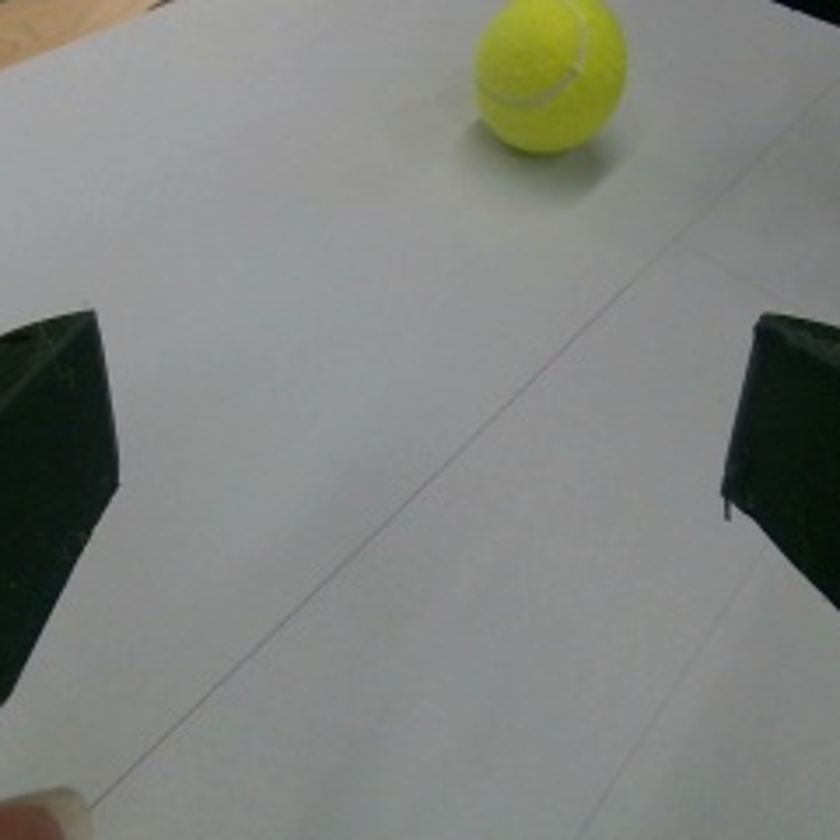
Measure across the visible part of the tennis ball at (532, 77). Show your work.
Physical span: about 6.1 cm
Endpoints: (477, 77), (624, 77)
Span in the image = 624 - 477 = 147 px
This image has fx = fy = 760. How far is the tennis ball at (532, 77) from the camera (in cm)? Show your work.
Distance = focal length * physical span / span in the image = 760 * 6.1 / 147 = 31.5 cm
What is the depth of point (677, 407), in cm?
26.8
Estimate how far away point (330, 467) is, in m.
0.243
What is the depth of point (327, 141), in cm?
34.8
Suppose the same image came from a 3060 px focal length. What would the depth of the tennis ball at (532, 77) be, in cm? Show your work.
Distance = focal length * physical span / span in the image = 3060 * 6.1 / 147 = 127.0 cm
